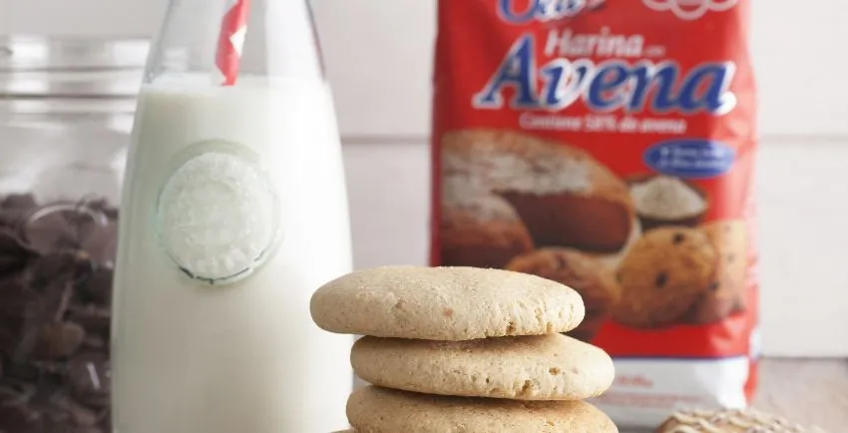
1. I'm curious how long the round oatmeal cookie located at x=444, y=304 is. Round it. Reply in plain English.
Approximately 7 centimeters.
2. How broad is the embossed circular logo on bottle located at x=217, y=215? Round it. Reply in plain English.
Looks like 3 centimeters.
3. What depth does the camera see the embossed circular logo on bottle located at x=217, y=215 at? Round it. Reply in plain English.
That's 41 centimeters.
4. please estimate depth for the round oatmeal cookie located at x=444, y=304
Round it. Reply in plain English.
Approximately 37 centimeters.
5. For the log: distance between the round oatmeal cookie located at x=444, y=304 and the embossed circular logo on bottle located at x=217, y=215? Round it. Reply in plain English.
That's roughly 8 centimeters.
